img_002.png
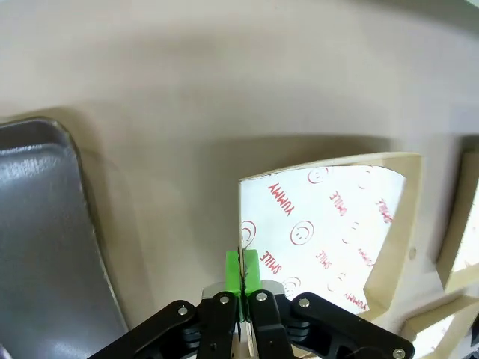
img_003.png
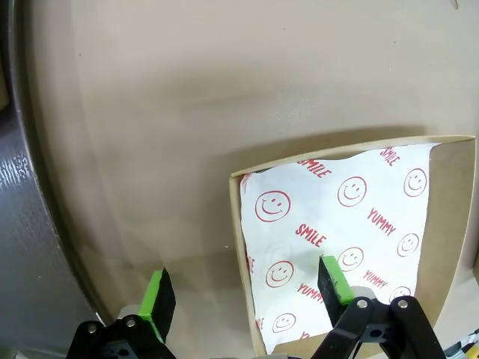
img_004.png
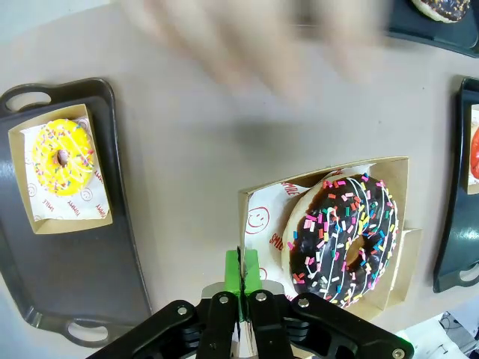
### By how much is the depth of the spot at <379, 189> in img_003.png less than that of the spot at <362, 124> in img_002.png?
0.025 m.

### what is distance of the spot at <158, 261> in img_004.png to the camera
Approximately 0.350 m.

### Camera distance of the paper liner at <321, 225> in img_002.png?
Approximately 0.165 m.

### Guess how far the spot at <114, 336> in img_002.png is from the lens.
Approximately 0.208 m.

